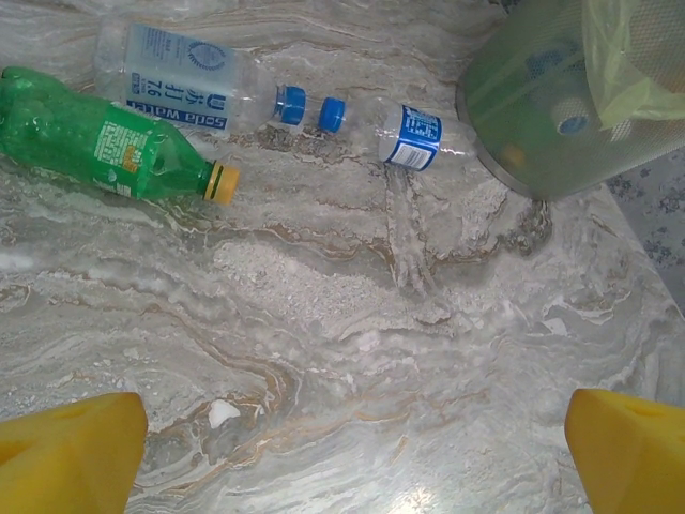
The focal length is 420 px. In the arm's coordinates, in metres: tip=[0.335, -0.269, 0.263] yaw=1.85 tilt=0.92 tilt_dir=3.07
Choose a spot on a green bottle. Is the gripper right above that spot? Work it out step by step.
Green bottle: pixel (107, 145)
Where the gripper would land: (216, 426)
Gap right in the image ≈ -0.097 m
Gap up in the image ≈ 0.169 m
Image right, in the arm's axes = (cos(yaw), sin(yaw)) = (cos(1.85), sin(1.85)) = (-0.276, 0.961)
Image up, in the arm's axes = (-sin(yaw), cos(yaw)) = (-0.961, -0.276)
Move = gap right · image right + gap up · image up = -0.097 · (-0.276, 0.961) + 0.169 · (-0.961, -0.276) = (-0.136, -0.140) m
Target = tip + move = (0.335, -0.269) + (-0.136, -0.140) = (0.199, -0.409) m
Distance to move = √((-0.136)² + (-0.140)²) = 0.195 m
Lined up (within 0.02 m)? 0.195 ≥ 0.02, so no
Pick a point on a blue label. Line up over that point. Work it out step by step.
Blue label: pixel (412, 134)
Where the gripper would land: (216, 426)
Gap right in the image ≈ 0.141 m
Gap up in the image ≈ 0.253 m
Image right, in the arm's axes = (cos(yaw), sin(yaw)) = (cos(1.85), sin(1.85)) = (-0.276, 0.961)
Image up, in the arm's axes = (-sin(yaw), cos(yaw)) = (-0.961, -0.276)
Move = gap right · image right + gap up · image up = 0.141 · (-0.276, 0.961) + 0.253 · (-0.961, -0.276) = (-0.282, 0.066) m
Target = tip + move = (0.335, -0.269) + (-0.282, 0.066) = (0.053, -0.203) m
Distance to move = √((-0.282)² + 0.066²) = 0.290 m
Lined up before the move (within 0.02 m)? 0.290 ≥ 0.02, so no
